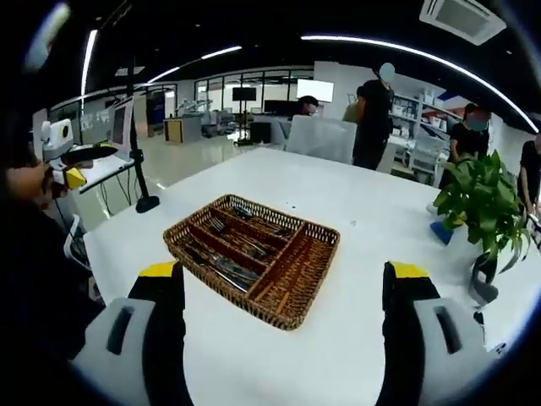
Who's closer to the camera, the surface at 208,51 or the surface at 232,74? Tell me briefly.
It's the surface at 208,51.
between the surface at 247,186 and the surface at 197,79 which is further from camera
Tell me briefly.
It would be the surface at 197,79.
What is the direct line distance between the surface at 228,155 and the surface at 208,51 (meters)? Tell me briefly.
roughly 3.22m
Out of the surface at 148,130 and the surface at 415,96, which one is the farther away? Tell me briefly.
I'd go with the surface at 148,130.
Tell me the distance between the camera and the surface at 228,155. Report lengths in meters. Tell me briefly.
It's 3.75m away.
